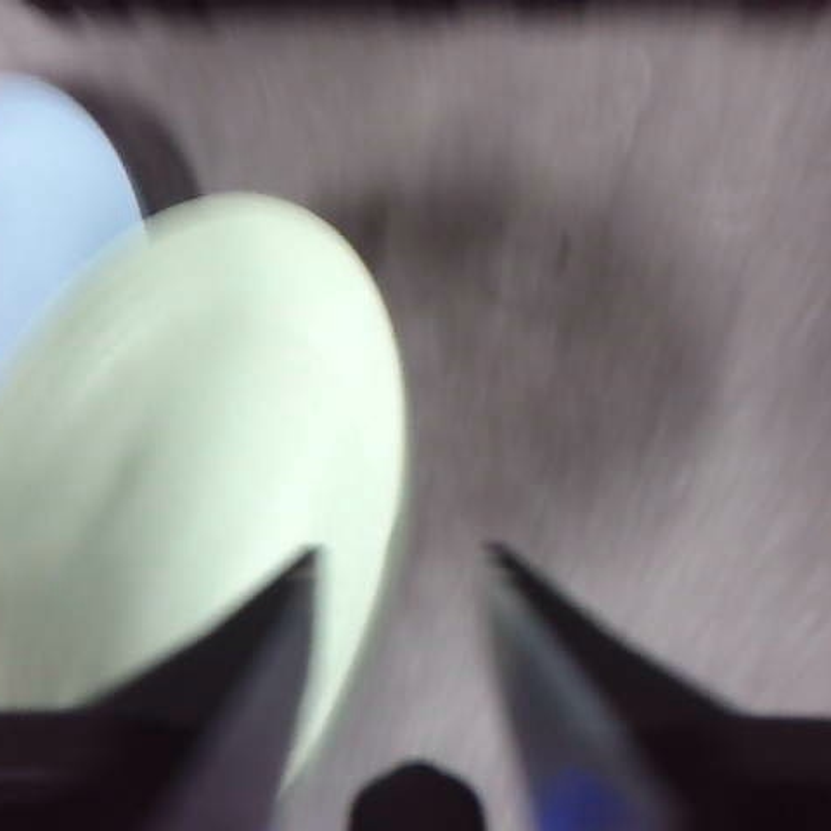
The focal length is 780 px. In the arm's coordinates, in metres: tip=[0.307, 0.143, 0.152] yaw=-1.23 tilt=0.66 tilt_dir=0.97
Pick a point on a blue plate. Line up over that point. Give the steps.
Blue plate: at (4, 189)
Where the gripper would land: (575, 548)
Error right in the image ≈ -0.273 m
Error up in the image ≈ 0.166 m
Image right, in the arm's axes = (cos(yaw), sin(yaw)) = (cos(-1.23), sin(-1.23)) = (0.334, -0.942)
Image up, in the arm's axes = (-sin(yaw), cos(yaw)) = (0.942, 0.334)
Move = error right · image right + error up · image up = -0.273 · (0.334, -0.942) + 0.166 · (0.942, 0.334) = (0.065, 0.313) m
Goal = tip + move = (0.307, 0.143) + (0.065, 0.313) = (0.372, 0.456) m
Distance to move = √(0.065² + 0.313²) = 0.320 m
Lined up before the move (within 0.02 m)? 0.320 ≥ 0.02, so no
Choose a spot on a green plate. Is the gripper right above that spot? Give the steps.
Green plate: at (196, 425)
Where the gripper would land: (575, 548)
Error right in the image ≈ -0.104 m
Error up in the image ≈ 0.037 m
Image right, in the arm's axes = (cos(yaw), sin(yaw)) = (cos(-1.23), sin(-1.23)) = (0.334, -0.942)
Image up, in the arm's axes = (-sin(yaw), cos(yaw)) = (0.942, 0.334)
Move = error right · image right + error up · image up = -0.104 · (0.334, -0.942) + 0.037 · (0.942, 0.334) = (0.000, 0.110) m
Goal = tip + move = (0.307, 0.143) + (0.000, 0.110) = (0.307, 0.253) m
Distance to move = √(0.000² + 0.110²) = 0.110 m
Lined up (within 0.02 m)? 0.110 ≥ 0.02, so no
